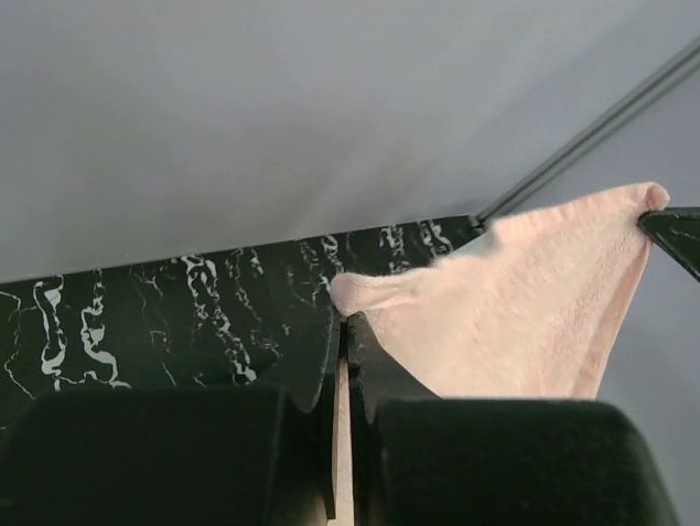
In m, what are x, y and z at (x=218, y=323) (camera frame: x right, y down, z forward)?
(-0.164, 0.076, 0.538)

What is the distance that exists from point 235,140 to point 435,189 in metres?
0.41

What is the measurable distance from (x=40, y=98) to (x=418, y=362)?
29.8 cm

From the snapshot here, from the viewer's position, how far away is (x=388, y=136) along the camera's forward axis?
0.51 m

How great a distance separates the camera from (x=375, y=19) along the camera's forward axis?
0.34m

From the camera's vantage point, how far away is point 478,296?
22.8 cm

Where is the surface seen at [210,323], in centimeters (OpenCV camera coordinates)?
(-17.4, 7.5, 53.2)

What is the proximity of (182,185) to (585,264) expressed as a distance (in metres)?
0.37

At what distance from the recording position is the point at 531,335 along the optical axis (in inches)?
9.82

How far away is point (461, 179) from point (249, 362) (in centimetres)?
45.6

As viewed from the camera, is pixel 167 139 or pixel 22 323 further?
pixel 22 323

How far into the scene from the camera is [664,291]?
0.73 metres

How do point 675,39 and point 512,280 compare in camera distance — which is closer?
point 512,280

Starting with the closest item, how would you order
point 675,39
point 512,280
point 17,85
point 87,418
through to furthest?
point 87,418, point 512,280, point 17,85, point 675,39

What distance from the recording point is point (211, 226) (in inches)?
20.72

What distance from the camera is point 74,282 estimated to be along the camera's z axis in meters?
0.48

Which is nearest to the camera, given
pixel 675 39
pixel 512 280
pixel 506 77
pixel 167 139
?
pixel 512 280

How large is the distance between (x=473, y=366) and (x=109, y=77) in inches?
11.77

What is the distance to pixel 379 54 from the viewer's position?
0.38m

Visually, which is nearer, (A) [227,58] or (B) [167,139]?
(A) [227,58]

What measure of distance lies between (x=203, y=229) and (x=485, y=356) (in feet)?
1.31

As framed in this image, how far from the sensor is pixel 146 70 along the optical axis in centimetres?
29.8

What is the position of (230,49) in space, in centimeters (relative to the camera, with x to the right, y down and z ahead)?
(-8.6, -15.5, 31.1)
